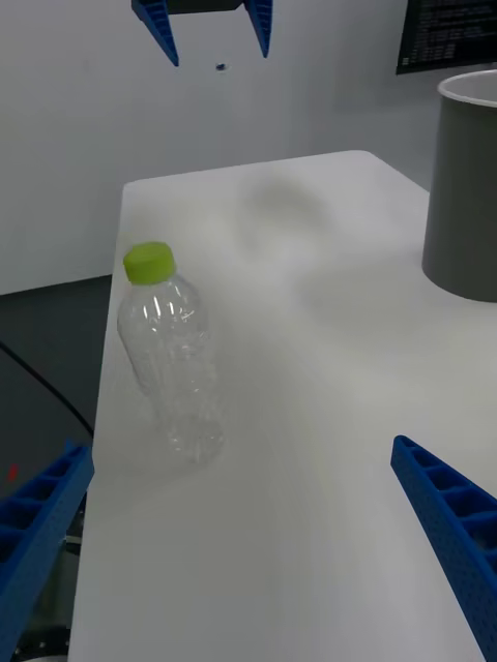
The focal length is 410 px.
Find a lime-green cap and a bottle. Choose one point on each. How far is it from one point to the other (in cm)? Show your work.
Lime-green cap: pixel (149, 263), depth ≈ 24.8 cm
Bottle: pixel (165, 329), depth ≈ 26.3 cm
Difference across the image ≈ 4.1 cm
Depth difference = 26.3 - 24.8 = 1.5 cm
Straight-line distance = √(difference across the image² + depth difference²) = √(4.1² + 1.5²) = 4.4 cm
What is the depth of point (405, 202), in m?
0.766
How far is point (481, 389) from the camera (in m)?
0.412
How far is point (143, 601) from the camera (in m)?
0.279
